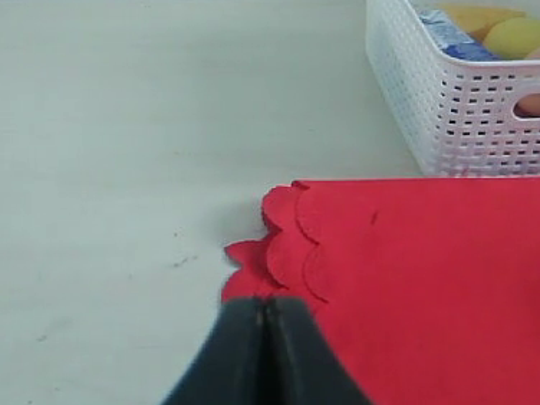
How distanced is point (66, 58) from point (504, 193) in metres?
0.347

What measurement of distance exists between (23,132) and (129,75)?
10.0 cm

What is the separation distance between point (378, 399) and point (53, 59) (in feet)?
1.247

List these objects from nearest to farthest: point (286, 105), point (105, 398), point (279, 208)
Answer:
point (105, 398)
point (279, 208)
point (286, 105)

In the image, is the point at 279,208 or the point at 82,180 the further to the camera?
the point at 82,180

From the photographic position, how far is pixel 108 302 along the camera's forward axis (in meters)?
0.355

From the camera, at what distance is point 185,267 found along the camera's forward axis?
37.5cm

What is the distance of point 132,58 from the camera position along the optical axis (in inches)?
21.90

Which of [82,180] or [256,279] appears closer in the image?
[256,279]

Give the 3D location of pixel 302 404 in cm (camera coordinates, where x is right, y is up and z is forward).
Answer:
(0.4, -2.3, 8.5)

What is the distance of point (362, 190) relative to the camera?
40.5 cm

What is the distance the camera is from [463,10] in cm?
54.6

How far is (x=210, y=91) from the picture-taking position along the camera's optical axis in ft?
1.699

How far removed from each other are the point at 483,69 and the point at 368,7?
187mm

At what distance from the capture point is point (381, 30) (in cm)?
50.3

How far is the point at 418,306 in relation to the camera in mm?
349

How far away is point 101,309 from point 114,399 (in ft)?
0.176

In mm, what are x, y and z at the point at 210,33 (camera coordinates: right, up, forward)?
(-51, 144, 595)

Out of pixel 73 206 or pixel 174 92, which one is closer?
pixel 73 206

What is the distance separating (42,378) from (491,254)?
0.756ft

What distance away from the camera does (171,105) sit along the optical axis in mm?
501

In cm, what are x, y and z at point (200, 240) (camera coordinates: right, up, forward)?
(-3.9, -2.1, 39.2)

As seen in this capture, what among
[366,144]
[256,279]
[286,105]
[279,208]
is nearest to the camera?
[256,279]
